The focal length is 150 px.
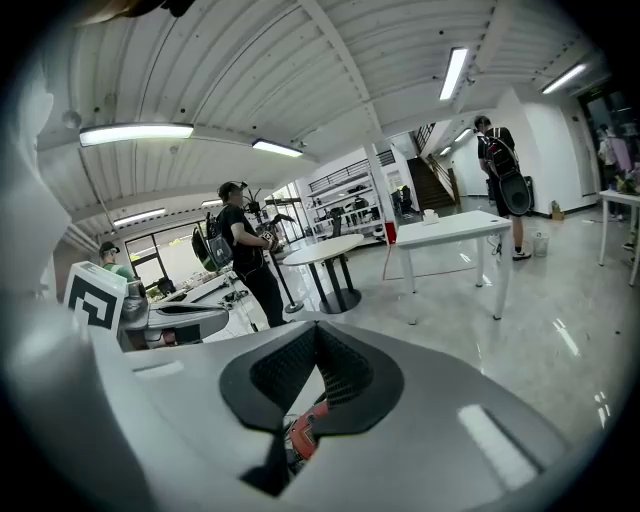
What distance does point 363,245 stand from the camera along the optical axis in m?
3.896

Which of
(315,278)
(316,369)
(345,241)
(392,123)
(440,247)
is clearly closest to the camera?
(316,369)

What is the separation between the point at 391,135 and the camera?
284.7 cm

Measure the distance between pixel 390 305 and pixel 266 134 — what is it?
120.23 inches

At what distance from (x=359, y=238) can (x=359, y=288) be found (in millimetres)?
740

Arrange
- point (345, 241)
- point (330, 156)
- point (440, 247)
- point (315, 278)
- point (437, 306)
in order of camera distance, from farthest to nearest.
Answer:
point (330, 156)
point (440, 247)
point (315, 278)
point (345, 241)
point (437, 306)

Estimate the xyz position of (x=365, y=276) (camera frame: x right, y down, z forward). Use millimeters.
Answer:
(682, 359, 2178)

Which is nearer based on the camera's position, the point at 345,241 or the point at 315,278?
the point at 345,241

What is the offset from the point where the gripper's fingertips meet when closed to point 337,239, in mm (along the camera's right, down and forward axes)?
(225, -210, 1715)

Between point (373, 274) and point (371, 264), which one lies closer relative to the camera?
point (373, 274)

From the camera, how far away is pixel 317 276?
181.4 cm

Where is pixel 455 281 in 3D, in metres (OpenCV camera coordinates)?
(1.413, 0.304, 1.249)

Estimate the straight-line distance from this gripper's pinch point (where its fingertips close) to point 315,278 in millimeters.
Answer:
1737

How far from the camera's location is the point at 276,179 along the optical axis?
170.73 inches

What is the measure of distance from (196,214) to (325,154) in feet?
14.394

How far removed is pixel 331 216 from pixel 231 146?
2.588 metres

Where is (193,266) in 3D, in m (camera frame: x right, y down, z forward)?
(-4.004, 0.451, 3.991)

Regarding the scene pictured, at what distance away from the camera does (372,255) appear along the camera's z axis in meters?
2.935

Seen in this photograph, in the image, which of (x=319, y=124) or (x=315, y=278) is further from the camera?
(x=319, y=124)

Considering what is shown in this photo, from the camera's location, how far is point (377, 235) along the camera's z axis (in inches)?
129.21

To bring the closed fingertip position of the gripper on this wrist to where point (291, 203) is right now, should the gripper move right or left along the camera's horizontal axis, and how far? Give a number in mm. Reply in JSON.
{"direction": "left", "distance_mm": 1053}

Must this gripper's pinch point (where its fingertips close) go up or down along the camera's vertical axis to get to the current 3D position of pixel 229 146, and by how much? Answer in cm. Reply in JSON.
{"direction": "up", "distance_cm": 181.9}

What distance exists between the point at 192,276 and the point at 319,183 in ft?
18.284

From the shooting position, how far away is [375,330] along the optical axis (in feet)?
3.724

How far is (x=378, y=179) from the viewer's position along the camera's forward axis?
10.631 ft

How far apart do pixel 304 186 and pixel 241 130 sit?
392.5cm

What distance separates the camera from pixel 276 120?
1828mm
